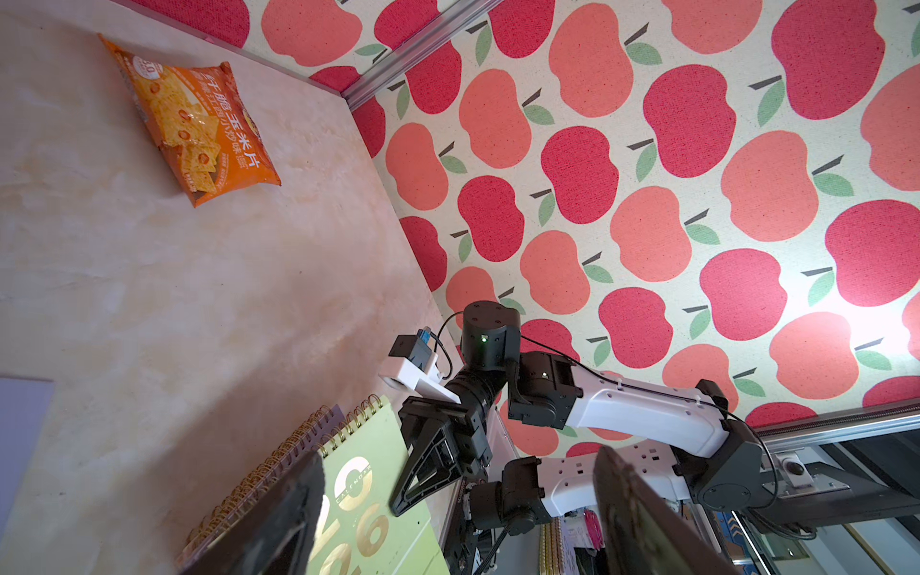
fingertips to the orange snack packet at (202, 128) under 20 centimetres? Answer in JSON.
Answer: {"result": false}
